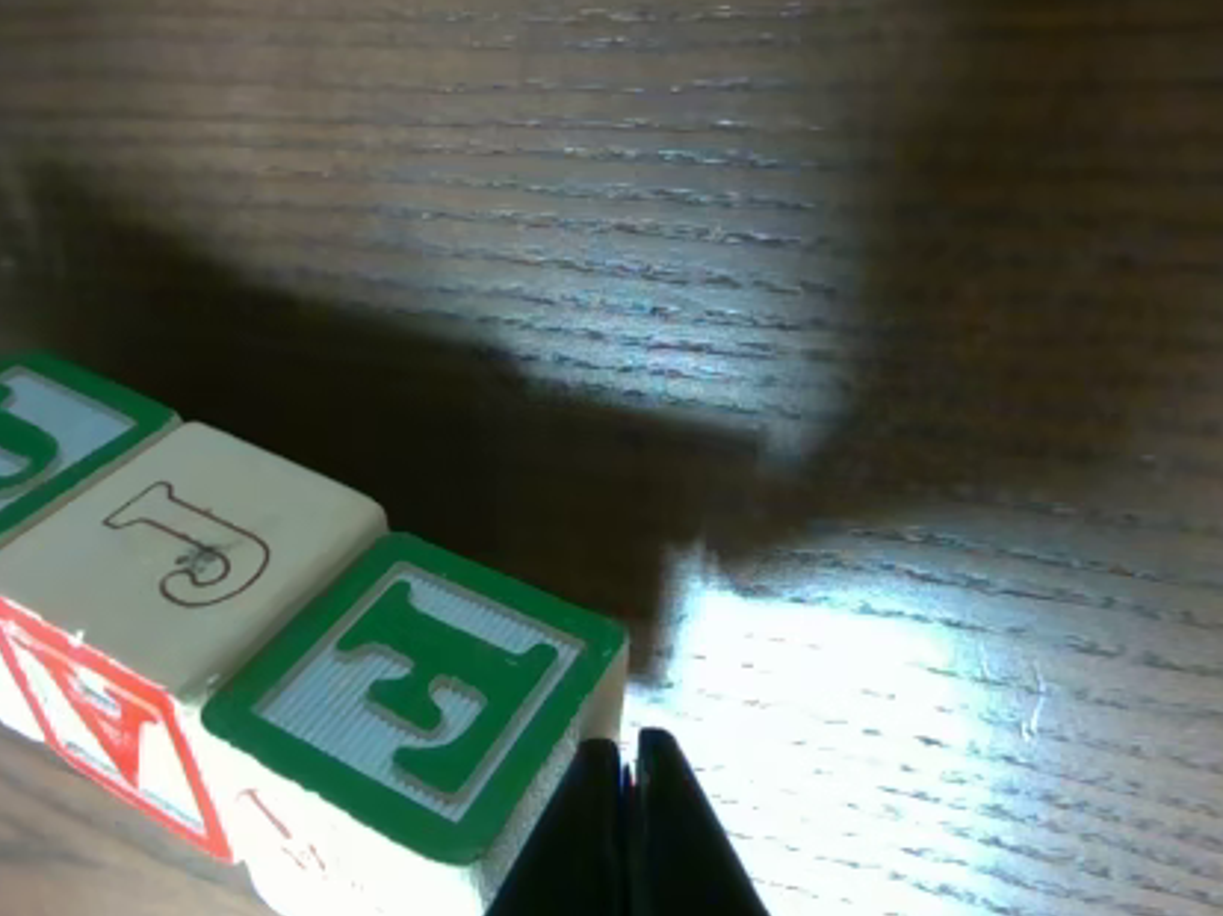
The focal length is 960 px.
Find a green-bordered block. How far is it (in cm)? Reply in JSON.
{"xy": [406, 704], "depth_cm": 8.9}
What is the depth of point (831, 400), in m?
0.101
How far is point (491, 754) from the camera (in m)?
0.086
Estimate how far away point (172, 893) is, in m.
0.172
